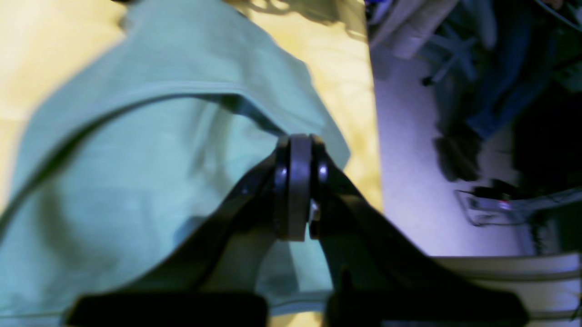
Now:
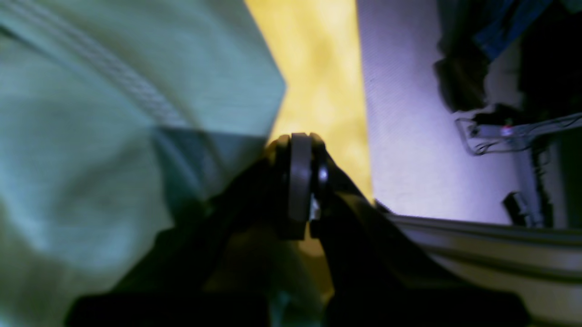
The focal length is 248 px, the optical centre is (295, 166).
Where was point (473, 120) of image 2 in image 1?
[471, 193]
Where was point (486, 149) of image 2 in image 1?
[486, 220]
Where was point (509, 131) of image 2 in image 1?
[506, 205]
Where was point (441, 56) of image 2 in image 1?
[438, 134]
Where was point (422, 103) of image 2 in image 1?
[423, 174]
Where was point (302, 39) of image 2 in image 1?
[351, 134]
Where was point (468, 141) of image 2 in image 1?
[468, 211]
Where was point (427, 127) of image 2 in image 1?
[429, 195]
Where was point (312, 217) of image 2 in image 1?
on the gripper
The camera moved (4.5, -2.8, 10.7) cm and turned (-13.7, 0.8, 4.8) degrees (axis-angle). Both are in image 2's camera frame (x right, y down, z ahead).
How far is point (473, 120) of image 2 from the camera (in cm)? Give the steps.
Same point in image 1: (471, 193)
Lens distortion: small
With the camera's turn undone = (471, 193) rotated by (13.7, -0.8, -4.8) degrees = (467, 119)
Parallax in x = 467 − 473 = -6 px, too small to triangulate
Estimated depth ≈ 128.5 cm
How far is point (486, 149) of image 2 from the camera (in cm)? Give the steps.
Same point in image 1: (486, 220)
Lens distortion: small
With the camera's turn undone = (486, 220) rotated by (13.7, -0.8, -4.8) degrees = (479, 144)
Parallax in x = 479 − 486 = -7 px, too small to triangulate
Estimated depth ≈ 131.1 cm
